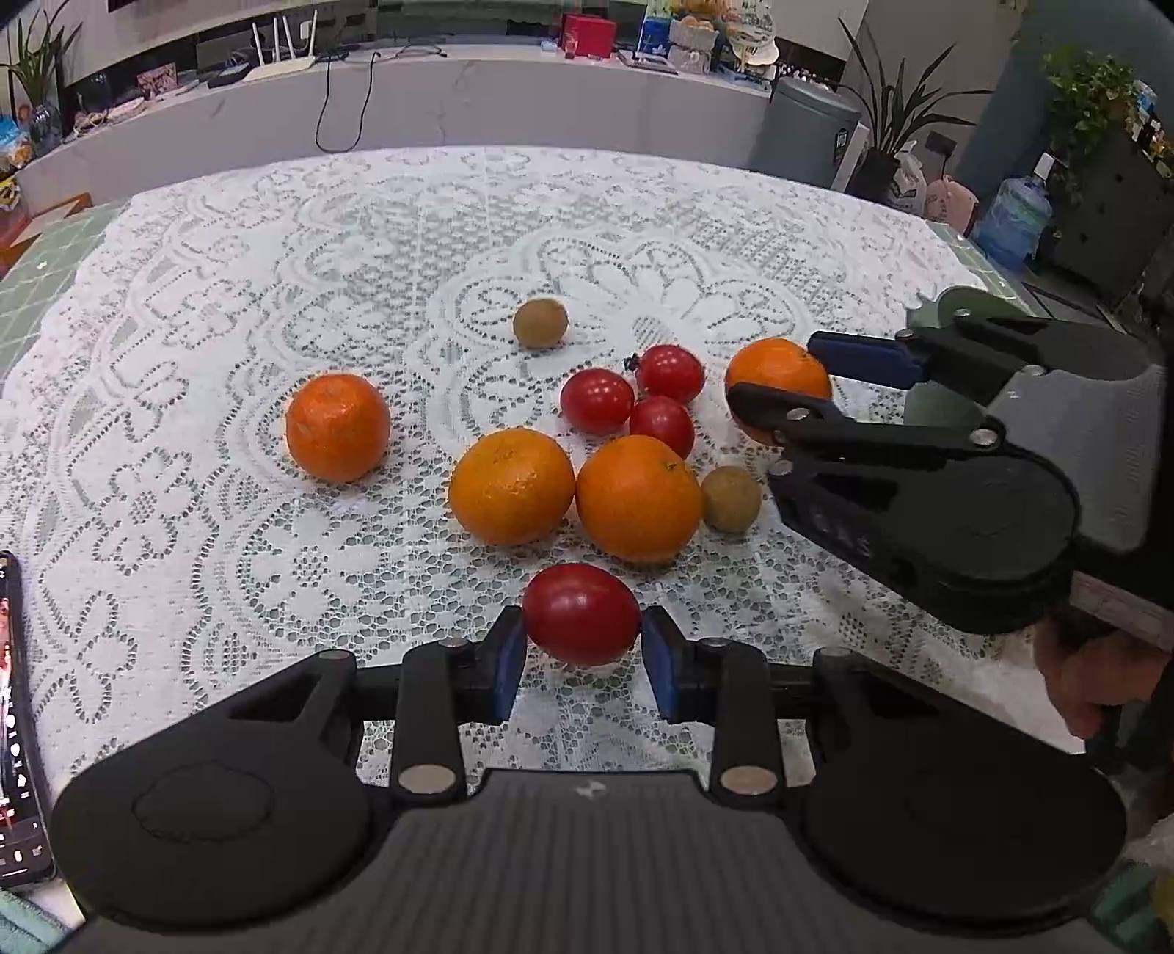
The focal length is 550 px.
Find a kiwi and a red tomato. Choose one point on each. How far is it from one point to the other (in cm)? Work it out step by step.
Kiwi: pixel (731, 494), depth ≈ 21.6 cm
Red tomato: pixel (580, 614), depth ≈ 14.0 cm
Difference in the image plane ≈ 6.7 cm
Depth difference = 21.6 - 14.0 = 7.6 cm
Distance = √(difference in the image plane² + depth difference²) = √(6.7² + 7.6²) = 10.1 cm
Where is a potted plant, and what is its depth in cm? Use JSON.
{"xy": [894, 111], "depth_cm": 132.9}
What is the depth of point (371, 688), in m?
0.09
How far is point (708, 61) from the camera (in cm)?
125.6
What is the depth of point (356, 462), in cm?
20.1
